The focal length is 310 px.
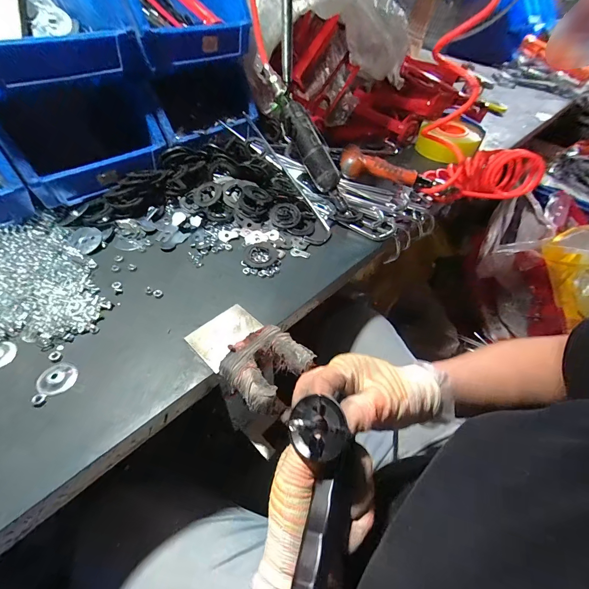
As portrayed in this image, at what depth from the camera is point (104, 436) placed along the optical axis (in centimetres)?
27.2

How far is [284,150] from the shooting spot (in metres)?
0.590

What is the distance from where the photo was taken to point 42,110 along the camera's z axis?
482 mm

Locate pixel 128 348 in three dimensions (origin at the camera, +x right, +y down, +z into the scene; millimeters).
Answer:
(-178, 58, 327)

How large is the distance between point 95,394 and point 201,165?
37.3cm

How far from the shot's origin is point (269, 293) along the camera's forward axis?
1.310 ft

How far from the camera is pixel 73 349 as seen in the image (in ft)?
1.055

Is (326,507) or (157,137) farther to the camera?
(157,137)

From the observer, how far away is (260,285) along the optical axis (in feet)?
1.326

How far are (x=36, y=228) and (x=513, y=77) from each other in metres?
1.723

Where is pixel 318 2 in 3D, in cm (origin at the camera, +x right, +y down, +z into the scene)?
(3.8, -46.4, 48.4)

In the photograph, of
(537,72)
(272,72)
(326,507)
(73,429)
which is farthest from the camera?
(537,72)

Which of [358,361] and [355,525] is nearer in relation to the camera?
[355,525]

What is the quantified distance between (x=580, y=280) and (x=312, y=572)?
3.289 ft

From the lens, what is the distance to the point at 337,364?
27.5 centimetres

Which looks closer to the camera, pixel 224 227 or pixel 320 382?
pixel 320 382

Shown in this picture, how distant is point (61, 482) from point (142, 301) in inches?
7.53

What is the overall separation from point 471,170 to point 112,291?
0.601m

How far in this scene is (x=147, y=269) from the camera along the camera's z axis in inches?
16.13

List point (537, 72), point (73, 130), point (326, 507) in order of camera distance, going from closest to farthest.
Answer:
1. point (326, 507)
2. point (73, 130)
3. point (537, 72)

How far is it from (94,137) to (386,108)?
2.101ft

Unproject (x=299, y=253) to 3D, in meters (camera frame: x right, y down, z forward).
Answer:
(0.007, -0.060, 0.446)

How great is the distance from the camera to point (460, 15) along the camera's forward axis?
102.9 centimetres
